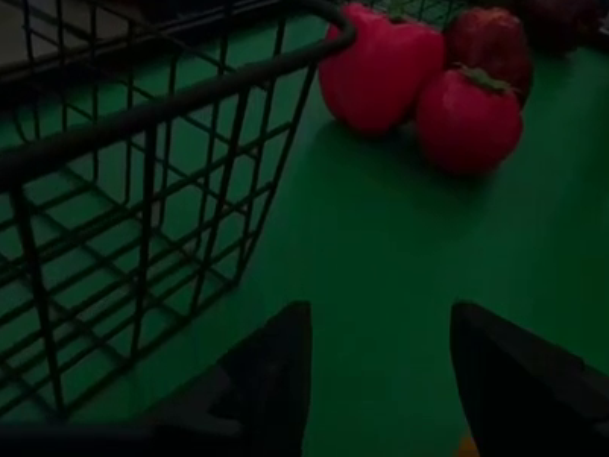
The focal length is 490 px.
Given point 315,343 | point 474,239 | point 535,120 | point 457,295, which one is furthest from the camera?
point 535,120

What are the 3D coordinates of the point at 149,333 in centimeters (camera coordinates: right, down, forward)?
(-6.3, 4.3, 20.4)

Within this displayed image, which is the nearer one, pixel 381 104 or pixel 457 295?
pixel 457 295

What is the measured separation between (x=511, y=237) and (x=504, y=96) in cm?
8.5

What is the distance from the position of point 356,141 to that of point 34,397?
0.790ft

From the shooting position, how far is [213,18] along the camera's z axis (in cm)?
43.6

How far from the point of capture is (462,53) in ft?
1.068

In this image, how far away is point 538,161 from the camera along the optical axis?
1.163 feet

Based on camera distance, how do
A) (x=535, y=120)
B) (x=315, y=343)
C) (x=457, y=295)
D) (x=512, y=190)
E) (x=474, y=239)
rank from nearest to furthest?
(x=315, y=343) < (x=457, y=295) < (x=474, y=239) < (x=512, y=190) < (x=535, y=120)

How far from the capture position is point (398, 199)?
29.5 centimetres

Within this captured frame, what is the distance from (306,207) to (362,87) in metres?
0.090

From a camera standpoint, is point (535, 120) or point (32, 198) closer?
point (32, 198)

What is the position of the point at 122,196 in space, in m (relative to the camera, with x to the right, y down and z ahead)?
(-0.096, -0.017, 0.267)

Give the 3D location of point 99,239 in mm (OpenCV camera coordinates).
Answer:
(-97, 5, 242)

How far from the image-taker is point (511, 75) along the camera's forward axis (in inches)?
12.68

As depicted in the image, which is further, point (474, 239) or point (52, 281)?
point (474, 239)

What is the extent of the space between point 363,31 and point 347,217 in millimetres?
116

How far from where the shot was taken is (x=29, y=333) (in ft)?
0.652

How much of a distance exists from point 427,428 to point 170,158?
20.6 centimetres

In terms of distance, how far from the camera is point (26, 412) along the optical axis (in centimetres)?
17.3

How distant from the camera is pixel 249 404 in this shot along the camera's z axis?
0.206ft

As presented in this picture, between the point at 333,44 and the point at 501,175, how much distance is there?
0.234m

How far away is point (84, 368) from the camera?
189mm
